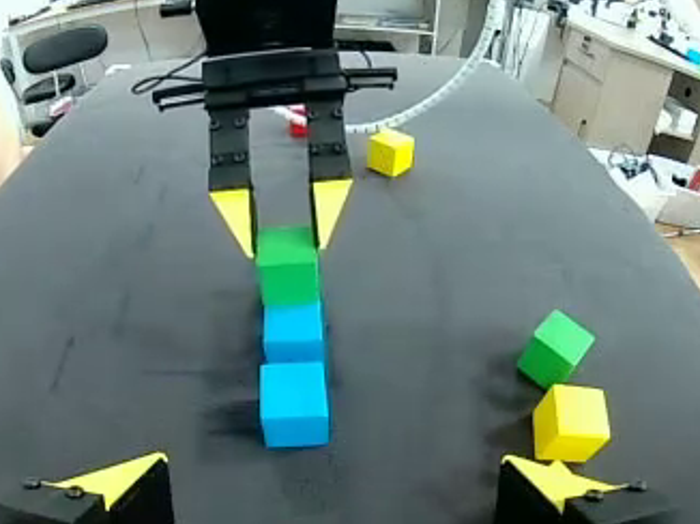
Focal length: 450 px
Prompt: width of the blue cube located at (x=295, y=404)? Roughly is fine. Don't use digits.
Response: thirty millimetres

